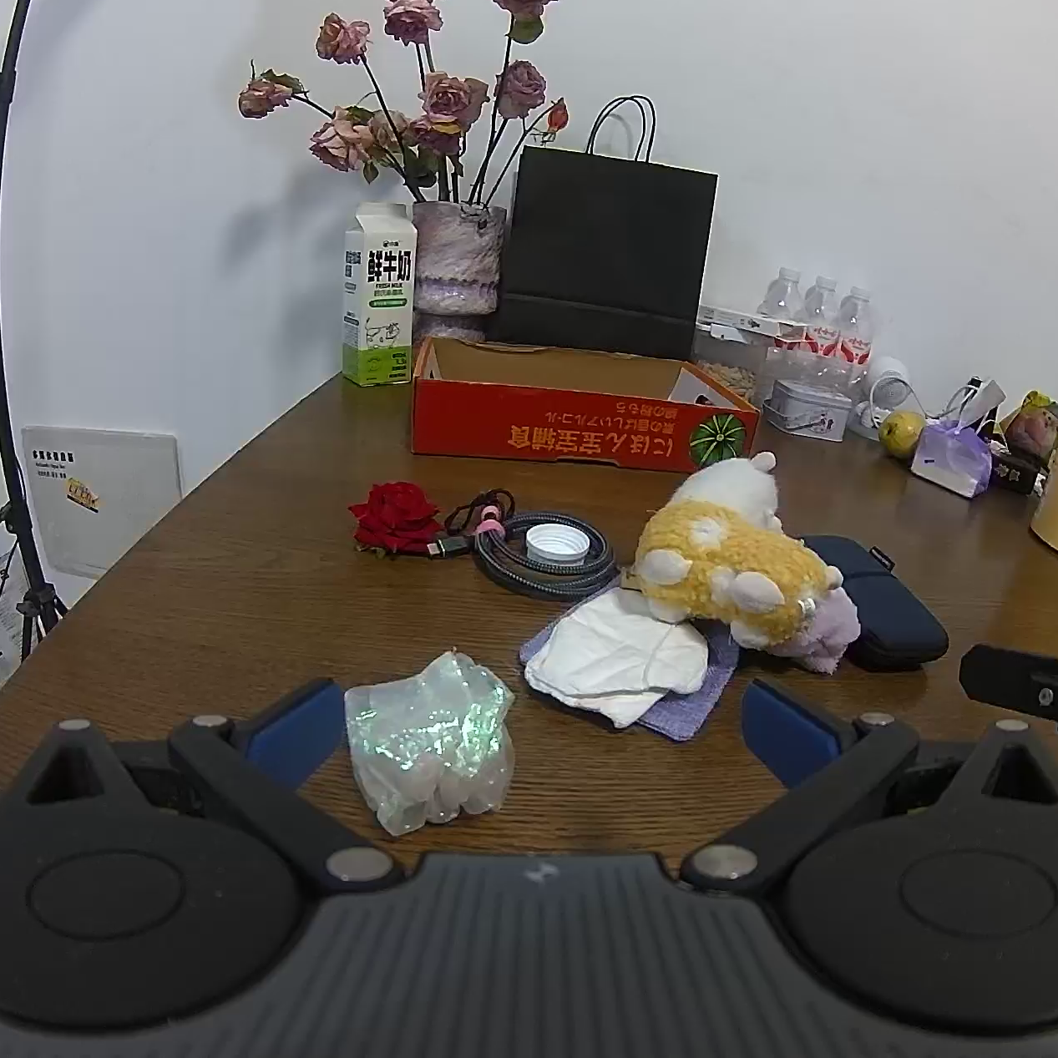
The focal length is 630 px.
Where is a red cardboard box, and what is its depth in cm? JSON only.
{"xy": [539, 403], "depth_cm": 53.9}
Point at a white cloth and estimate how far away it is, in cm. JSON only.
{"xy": [609, 656], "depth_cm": 29.8}
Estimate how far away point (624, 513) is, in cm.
48.9
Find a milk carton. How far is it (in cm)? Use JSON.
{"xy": [382, 241], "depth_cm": 67.8}
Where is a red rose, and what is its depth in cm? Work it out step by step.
Position in the image: (396, 520)
Edge pixels: (356, 517), (432, 517)
Span in pixels = 432 − 356 = 76 px
Physical span ≈ 4.8 cm
Depth = focal length × physical span / span in pixels = 630 × 4.8 / 76 = 39.8 cm
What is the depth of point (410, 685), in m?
0.212
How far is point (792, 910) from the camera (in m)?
0.050
